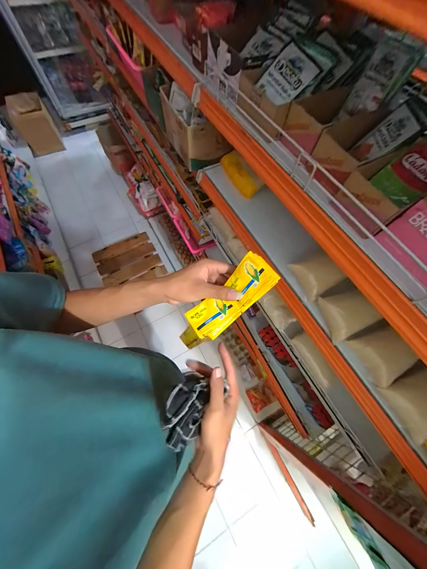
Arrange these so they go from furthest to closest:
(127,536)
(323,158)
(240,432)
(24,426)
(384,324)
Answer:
(240,432)
(384,324)
(323,158)
(127,536)
(24,426)

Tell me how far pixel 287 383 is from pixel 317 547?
1.174 meters

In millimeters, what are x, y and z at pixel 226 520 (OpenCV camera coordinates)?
(68, 1230, 1072)

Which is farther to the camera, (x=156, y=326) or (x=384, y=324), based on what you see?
(x=156, y=326)

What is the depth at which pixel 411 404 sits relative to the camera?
0.345m

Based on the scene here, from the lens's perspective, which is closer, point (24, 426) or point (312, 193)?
point (24, 426)

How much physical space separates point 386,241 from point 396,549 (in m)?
0.489

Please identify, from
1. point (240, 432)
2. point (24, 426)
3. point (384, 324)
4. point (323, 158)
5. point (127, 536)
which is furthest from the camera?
point (240, 432)

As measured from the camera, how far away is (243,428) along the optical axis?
4.090ft

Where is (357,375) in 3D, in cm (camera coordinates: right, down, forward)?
(28.3, 18.0, 40.5)

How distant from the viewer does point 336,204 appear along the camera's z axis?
0.967 feet

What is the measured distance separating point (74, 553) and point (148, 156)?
139.5 cm

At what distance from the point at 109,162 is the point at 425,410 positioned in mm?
2548

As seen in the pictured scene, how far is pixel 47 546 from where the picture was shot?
0.155 metres

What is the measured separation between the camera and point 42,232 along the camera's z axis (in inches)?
63.91

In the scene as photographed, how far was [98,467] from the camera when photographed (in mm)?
222

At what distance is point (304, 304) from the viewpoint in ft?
1.500

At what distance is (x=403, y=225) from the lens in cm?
24.6

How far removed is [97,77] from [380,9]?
2.043 meters

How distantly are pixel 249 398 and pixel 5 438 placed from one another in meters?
1.222

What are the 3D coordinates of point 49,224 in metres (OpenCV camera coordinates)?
(-1.308, -0.479, 1.636)

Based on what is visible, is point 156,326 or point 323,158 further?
point 156,326

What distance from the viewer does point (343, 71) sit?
0.319 m
